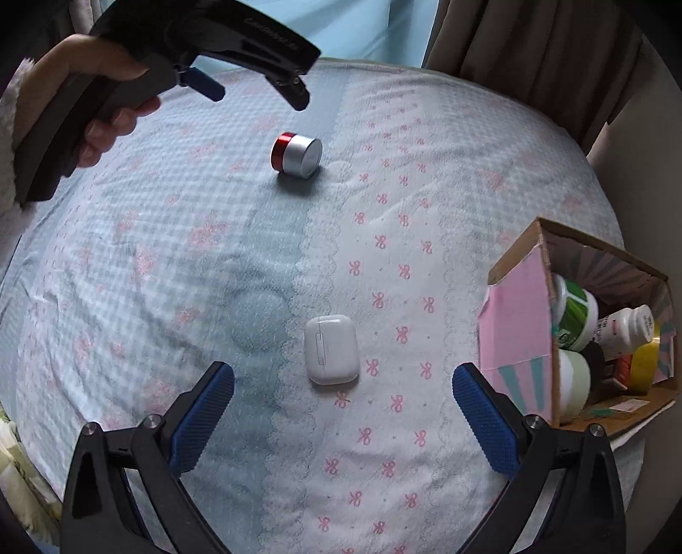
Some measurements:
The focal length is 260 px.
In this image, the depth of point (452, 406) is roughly 0.202 meters.
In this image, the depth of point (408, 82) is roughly 0.395 meters.
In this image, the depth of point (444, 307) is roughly 0.236 meters.
